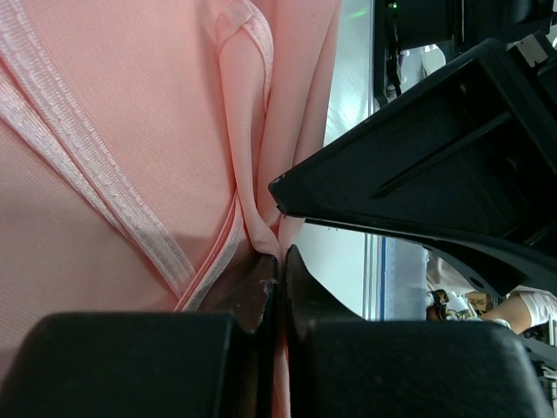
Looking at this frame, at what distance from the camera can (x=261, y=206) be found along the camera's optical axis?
0.435 ft

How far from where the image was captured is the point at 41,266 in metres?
0.067

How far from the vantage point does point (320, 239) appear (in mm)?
214

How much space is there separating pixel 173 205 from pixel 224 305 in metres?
0.033

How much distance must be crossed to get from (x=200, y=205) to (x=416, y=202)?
7.3cm

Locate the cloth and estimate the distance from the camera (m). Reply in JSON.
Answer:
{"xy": [130, 131], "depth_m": 0.086}

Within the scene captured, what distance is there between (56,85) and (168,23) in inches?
1.68

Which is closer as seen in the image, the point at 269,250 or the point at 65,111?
the point at 65,111

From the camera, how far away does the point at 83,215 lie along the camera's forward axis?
0.244 ft

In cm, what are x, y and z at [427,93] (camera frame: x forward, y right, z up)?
(11.5, 4.9, 4.0)

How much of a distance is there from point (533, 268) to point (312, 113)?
0.098 m

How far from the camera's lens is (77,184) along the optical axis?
7.3 centimetres

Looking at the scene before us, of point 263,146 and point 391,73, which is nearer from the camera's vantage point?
point 263,146

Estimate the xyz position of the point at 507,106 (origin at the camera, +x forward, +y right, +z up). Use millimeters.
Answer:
(107, 71, 33)

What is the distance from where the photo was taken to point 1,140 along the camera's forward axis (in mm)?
62

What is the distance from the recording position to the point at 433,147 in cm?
11.6

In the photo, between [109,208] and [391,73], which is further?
[391,73]

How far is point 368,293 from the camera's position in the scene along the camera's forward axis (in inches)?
12.59
